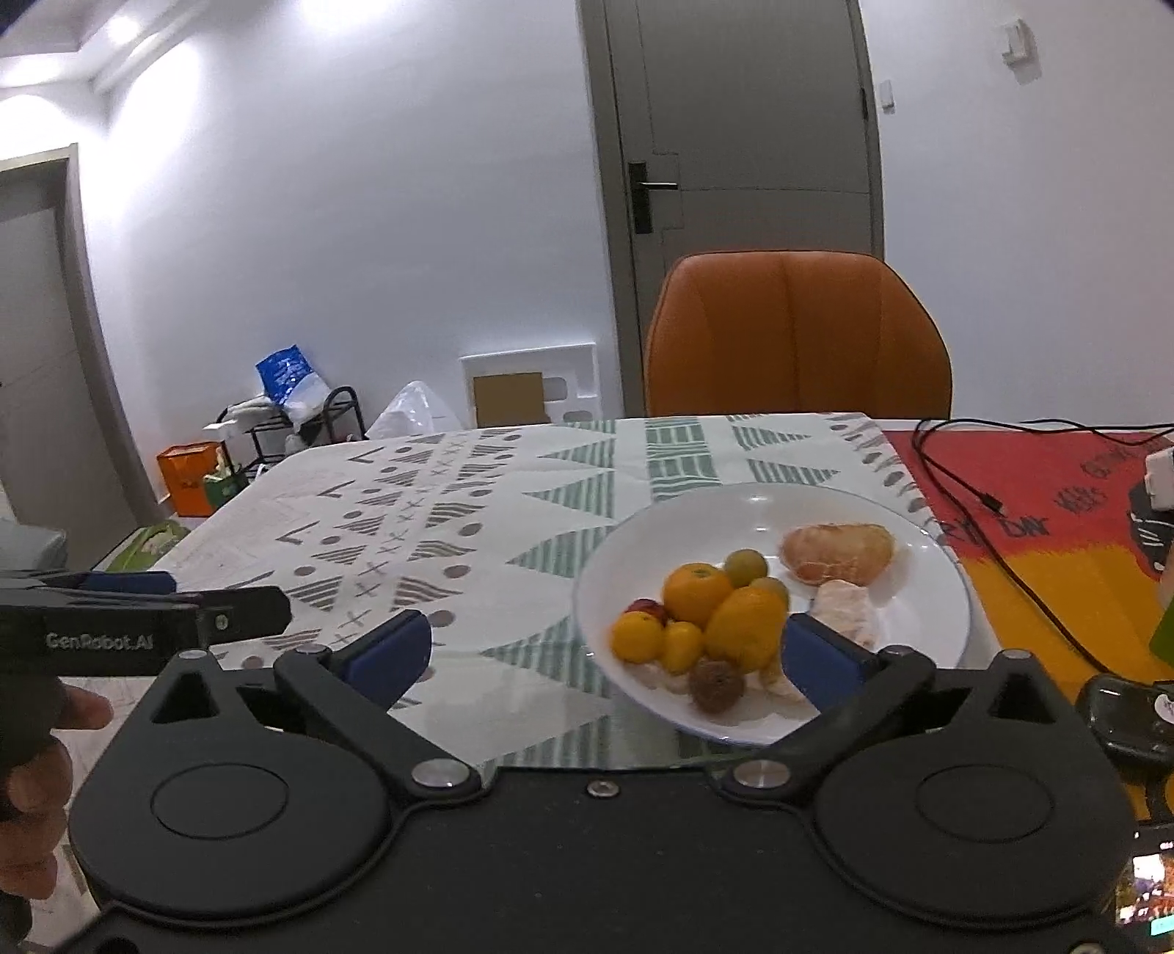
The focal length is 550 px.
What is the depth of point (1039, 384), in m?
0.810
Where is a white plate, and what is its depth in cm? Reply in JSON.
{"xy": [923, 604], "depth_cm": 25.2}
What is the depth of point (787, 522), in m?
0.337
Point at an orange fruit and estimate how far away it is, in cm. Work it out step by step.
Pixel: (695, 588)
Endpoints: (673, 618), (714, 566)
Size in the image = √((714 − 673)² + (618 − 566)²) = 66 px
Real size ≈ 3.4 cm
Depth = focal length × real size / size in the image = 550 × 3.4 / 66 = 28.3 cm
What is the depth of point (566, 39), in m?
1.300
